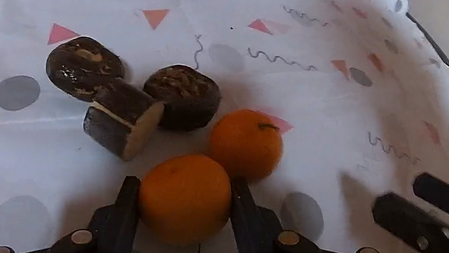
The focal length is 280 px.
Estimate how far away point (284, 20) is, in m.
0.28
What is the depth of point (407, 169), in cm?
18.0
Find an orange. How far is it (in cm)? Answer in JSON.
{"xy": [184, 195], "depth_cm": 10.4}
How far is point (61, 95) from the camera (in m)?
0.16
